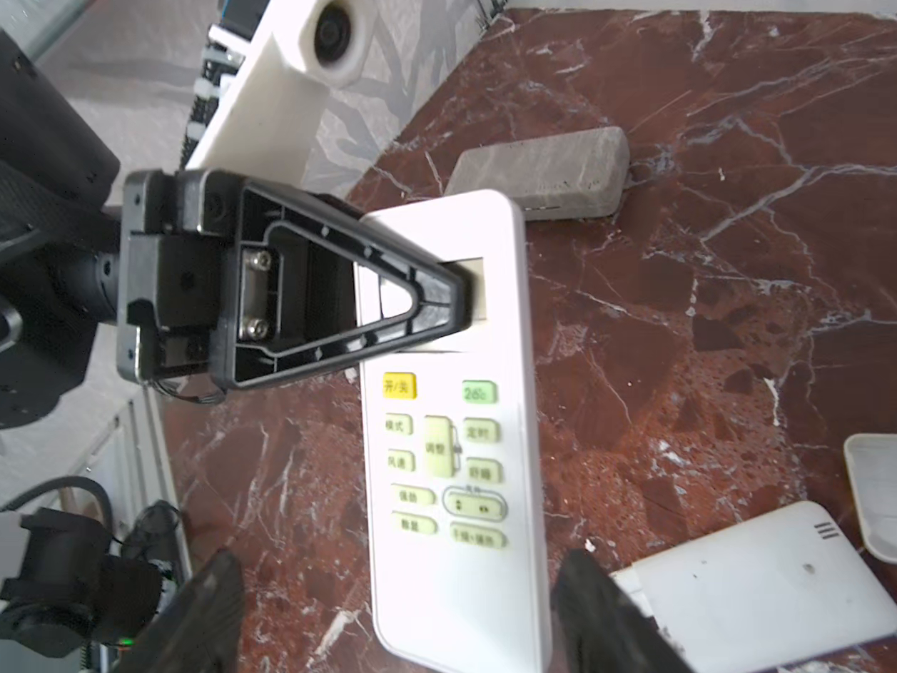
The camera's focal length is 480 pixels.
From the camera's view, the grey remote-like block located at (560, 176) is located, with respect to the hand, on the right.
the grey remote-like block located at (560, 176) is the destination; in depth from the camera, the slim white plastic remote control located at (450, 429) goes farther
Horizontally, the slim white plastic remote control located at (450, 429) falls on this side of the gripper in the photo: right
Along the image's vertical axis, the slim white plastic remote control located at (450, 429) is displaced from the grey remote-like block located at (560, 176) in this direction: down.
